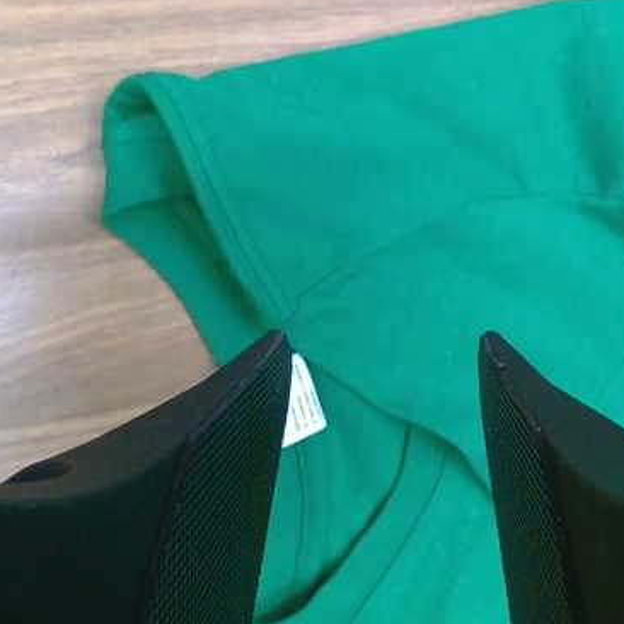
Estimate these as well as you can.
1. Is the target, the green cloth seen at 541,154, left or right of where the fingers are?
Right
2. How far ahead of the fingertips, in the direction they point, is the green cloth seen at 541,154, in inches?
5.5 inches
